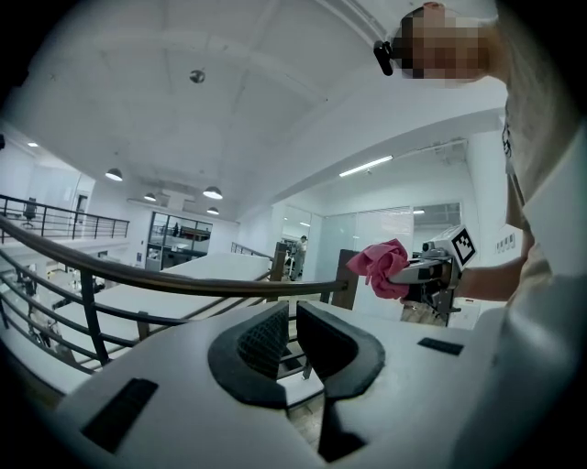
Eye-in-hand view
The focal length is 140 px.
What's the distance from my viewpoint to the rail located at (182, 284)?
Approx. 1.6 ft
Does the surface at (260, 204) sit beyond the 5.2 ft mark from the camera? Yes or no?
Yes
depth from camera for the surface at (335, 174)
Approx. 5.3 ft
